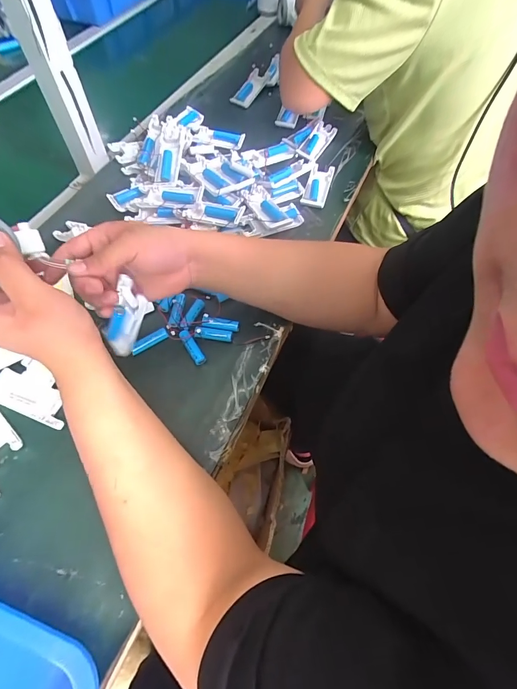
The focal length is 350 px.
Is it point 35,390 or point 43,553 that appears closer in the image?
point 43,553

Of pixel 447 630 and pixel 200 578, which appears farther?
pixel 200 578

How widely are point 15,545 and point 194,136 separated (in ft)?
2.181

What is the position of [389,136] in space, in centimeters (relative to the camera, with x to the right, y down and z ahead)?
(22.8, -36.3, 61.3)

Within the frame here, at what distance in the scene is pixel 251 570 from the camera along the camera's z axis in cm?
30.9

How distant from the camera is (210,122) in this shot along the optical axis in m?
0.679

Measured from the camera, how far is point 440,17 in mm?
454

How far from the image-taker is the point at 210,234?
38.6cm

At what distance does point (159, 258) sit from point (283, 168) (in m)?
0.362

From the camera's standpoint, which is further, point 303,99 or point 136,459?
point 303,99

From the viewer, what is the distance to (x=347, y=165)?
0.635 m

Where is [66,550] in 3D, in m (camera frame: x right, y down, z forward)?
(-0.191, 0.206, 0.351)

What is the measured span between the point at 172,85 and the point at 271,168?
955mm

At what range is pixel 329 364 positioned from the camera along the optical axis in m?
0.606

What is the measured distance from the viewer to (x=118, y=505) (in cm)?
28.7

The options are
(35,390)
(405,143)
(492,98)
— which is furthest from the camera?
(405,143)

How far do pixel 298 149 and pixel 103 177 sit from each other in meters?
0.337

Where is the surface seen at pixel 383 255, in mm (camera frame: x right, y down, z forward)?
(164, -117, 462)

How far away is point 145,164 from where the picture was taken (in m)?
0.584

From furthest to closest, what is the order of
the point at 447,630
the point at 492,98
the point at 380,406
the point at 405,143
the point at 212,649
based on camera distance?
the point at 405,143, the point at 492,98, the point at 380,406, the point at 212,649, the point at 447,630

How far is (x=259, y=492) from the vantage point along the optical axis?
0.801m

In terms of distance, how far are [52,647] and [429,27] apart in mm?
790

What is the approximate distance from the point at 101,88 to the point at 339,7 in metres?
0.984
